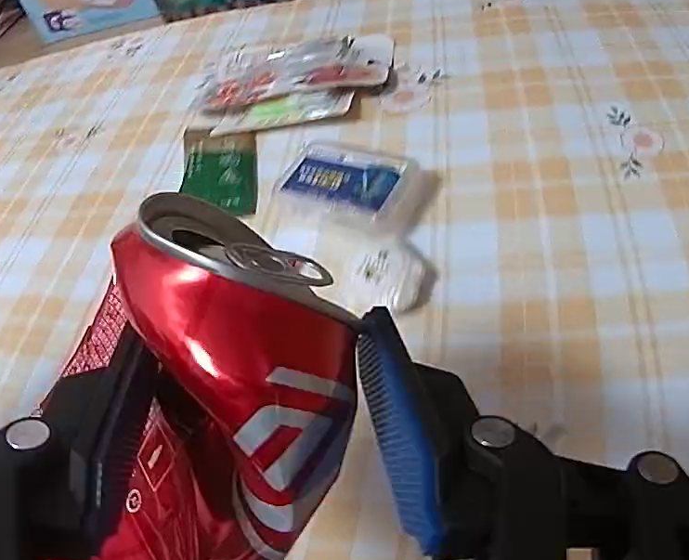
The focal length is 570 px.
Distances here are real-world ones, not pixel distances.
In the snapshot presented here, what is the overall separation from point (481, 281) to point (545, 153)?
0.107m

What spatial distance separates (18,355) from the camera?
12.92 inches

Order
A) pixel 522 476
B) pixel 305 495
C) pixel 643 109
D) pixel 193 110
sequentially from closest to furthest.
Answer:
pixel 522 476 < pixel 305 495 < pixel 643 109 < pixel 193 110

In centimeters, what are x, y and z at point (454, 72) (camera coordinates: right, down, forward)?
(8.8, -15.6, 41.7)

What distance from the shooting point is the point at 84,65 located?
59.8cm

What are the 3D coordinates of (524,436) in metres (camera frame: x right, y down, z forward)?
(0.029, 0.026, 0.086)

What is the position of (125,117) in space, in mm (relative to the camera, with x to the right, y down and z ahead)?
(-202, -148, 488)

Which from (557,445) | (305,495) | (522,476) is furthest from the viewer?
(557,445)

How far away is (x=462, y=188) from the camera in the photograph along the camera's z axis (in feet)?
1.117

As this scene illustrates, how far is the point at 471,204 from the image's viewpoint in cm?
33.1

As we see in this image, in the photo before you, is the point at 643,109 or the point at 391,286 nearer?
the point at 391,286

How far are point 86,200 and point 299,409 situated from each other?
0.386 metres

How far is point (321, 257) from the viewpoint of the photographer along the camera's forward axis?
331mm

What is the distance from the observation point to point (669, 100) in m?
0.346

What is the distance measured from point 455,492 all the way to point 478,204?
270mm

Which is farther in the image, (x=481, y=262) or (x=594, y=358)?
(x=481, y=262)

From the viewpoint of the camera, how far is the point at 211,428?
10.6cm

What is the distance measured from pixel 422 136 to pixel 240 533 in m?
0.324

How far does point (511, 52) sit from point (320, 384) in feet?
1.301

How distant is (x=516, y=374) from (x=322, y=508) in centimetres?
10.6

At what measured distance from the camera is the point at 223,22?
57.4 centimetres

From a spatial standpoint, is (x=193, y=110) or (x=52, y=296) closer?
(x=52, y=296)

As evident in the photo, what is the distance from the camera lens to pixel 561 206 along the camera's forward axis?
0.314 metres
